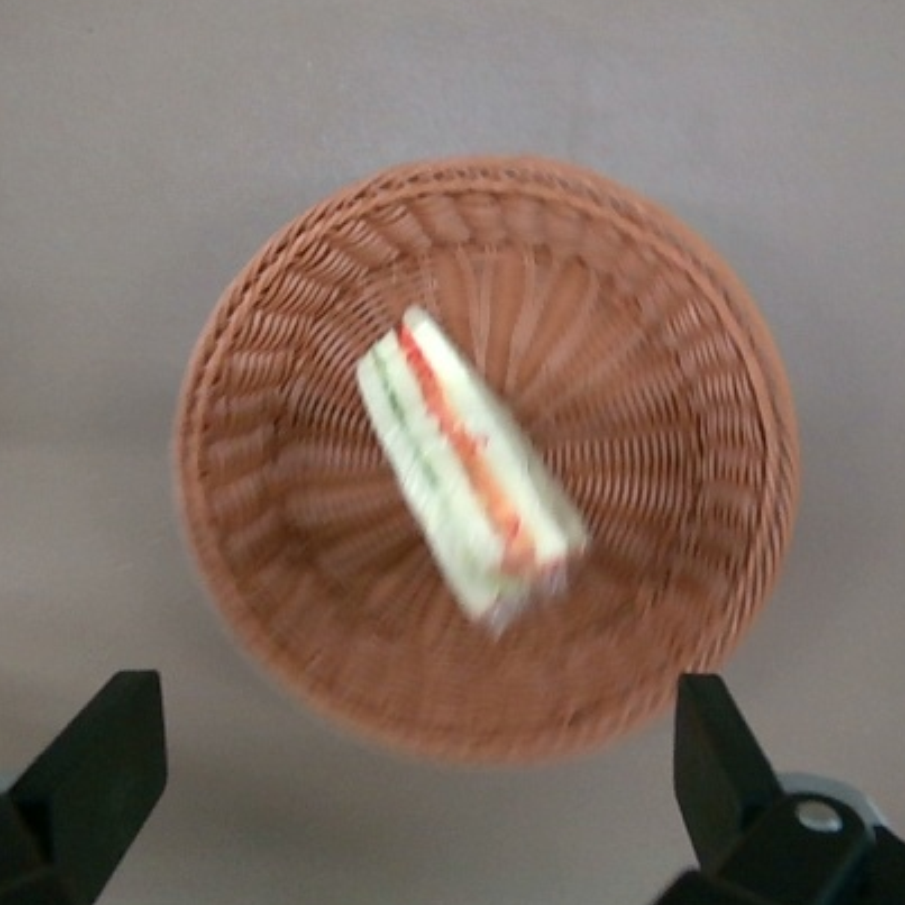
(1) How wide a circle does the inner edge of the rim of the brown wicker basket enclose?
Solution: Approximately 273 millimeters
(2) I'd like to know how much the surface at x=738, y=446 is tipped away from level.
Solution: Approximately 63 deg
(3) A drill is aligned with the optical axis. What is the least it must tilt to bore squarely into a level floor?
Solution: Approximately 13 deg
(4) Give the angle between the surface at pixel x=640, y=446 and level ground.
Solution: Approximately 4 deg
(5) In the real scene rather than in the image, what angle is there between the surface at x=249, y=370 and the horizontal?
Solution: Approximately 61 deg
